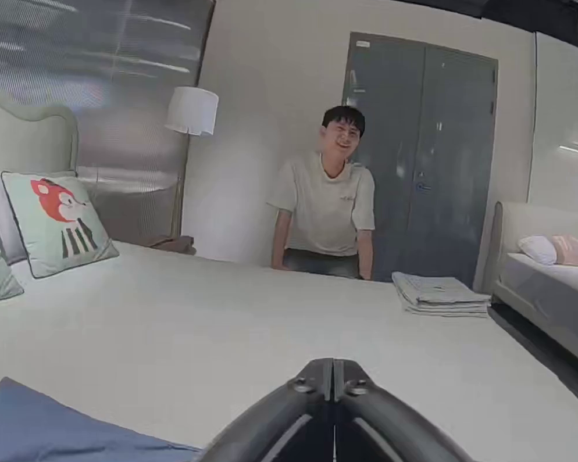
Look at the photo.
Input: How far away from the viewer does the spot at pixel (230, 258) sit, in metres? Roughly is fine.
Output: ~2.96 m
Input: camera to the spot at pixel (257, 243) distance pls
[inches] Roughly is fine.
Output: ~115 in
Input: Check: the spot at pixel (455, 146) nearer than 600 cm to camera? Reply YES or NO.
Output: YES
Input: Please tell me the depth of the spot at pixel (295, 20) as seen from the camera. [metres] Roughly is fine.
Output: ~2.66 m
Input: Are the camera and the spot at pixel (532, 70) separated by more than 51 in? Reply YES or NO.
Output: YES
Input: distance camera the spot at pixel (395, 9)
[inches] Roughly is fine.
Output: ~99 in
